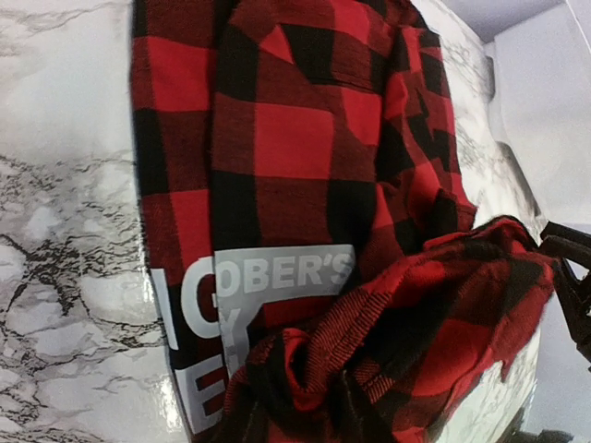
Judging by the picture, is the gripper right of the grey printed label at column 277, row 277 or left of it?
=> right
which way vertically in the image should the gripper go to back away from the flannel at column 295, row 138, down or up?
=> down
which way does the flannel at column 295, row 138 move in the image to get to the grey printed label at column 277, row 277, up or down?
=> down
